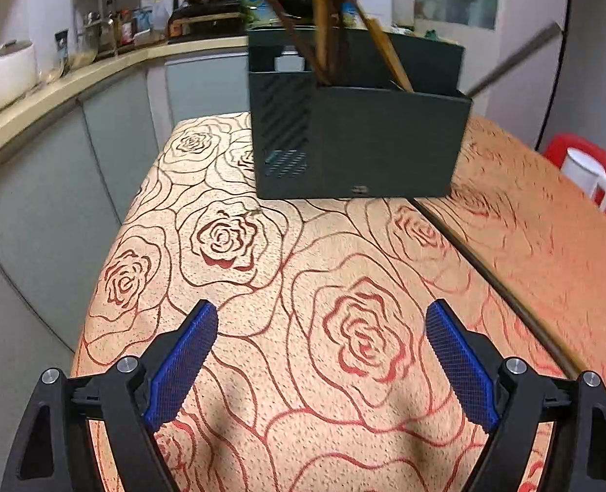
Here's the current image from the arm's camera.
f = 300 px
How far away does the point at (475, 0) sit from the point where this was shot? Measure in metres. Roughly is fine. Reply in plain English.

The depth is 0.67 meters.

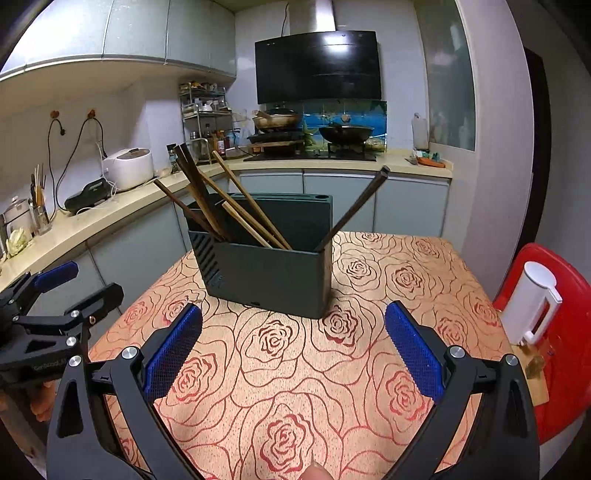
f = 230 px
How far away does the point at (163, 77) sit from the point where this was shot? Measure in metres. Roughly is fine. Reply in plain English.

The depth is 0.95 meters.

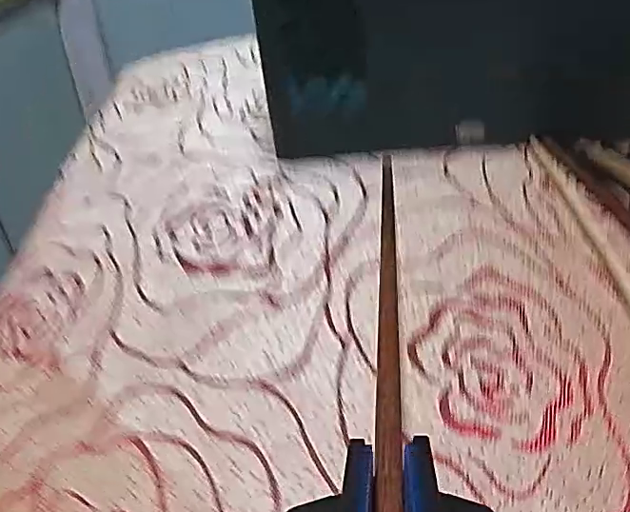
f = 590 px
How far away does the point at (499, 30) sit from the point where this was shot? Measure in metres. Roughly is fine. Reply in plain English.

The depth is 0.26 meters.

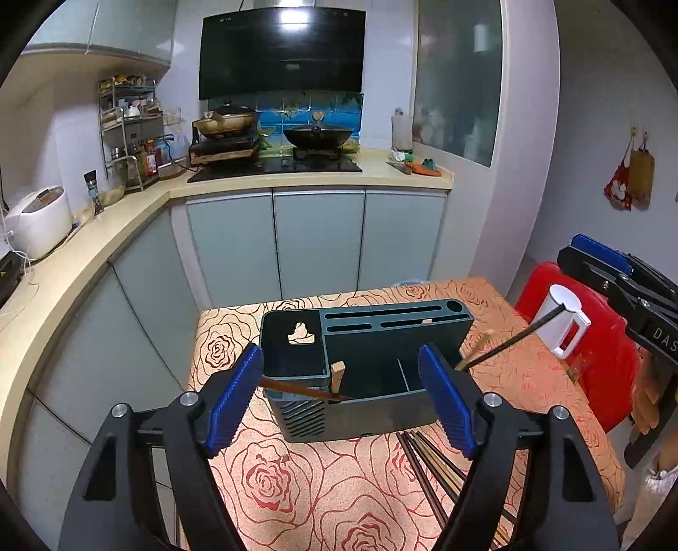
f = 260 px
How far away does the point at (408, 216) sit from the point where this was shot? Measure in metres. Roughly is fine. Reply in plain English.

The depth is 1.08 meters.

